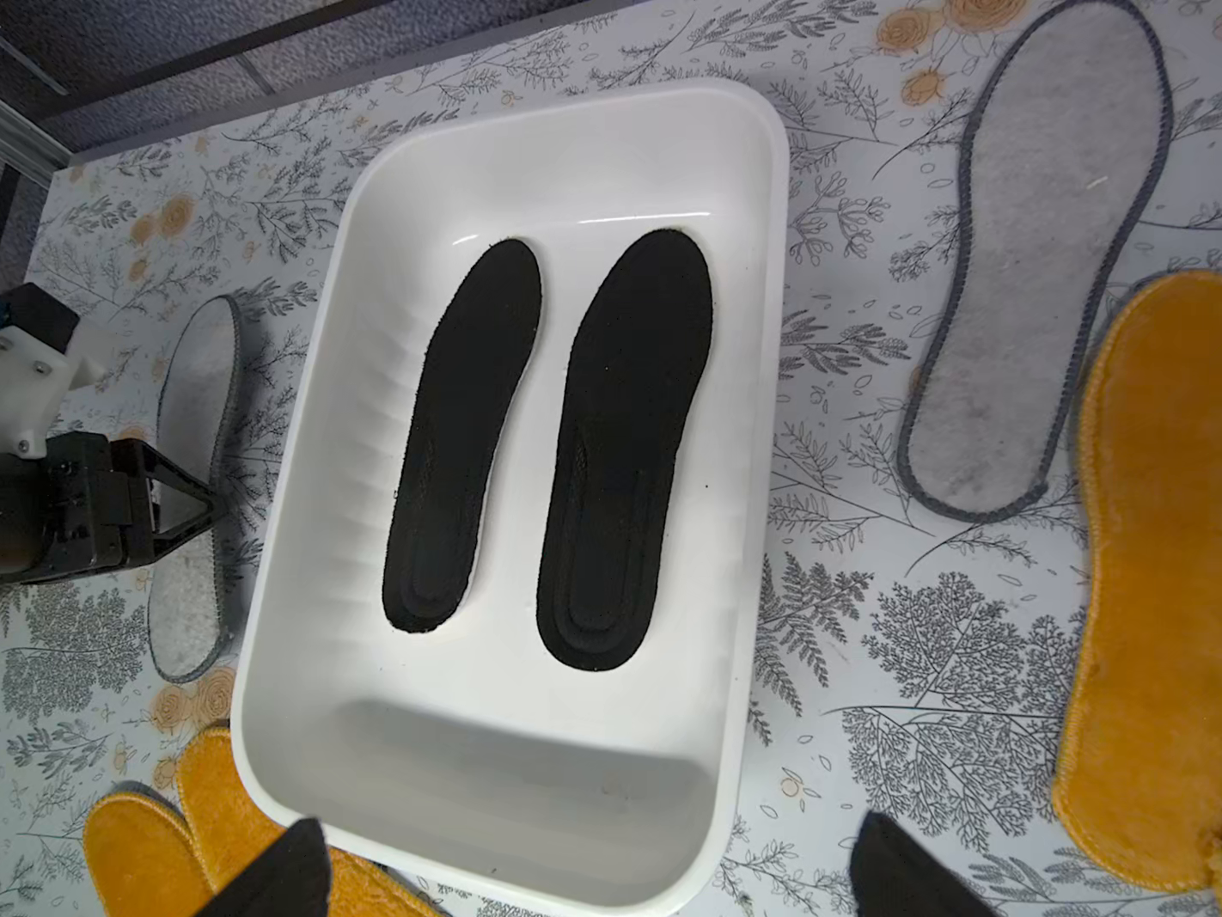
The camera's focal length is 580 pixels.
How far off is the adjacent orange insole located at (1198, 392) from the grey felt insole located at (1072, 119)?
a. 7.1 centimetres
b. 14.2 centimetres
b
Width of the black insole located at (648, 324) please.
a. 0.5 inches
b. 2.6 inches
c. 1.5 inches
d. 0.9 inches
b
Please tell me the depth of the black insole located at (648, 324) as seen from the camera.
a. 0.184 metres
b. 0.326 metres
b
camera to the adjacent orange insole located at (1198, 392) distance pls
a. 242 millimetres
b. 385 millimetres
a
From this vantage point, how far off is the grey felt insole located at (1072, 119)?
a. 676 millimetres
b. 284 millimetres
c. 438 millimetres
b
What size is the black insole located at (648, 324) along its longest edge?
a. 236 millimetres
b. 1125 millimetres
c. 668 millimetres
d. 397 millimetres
a
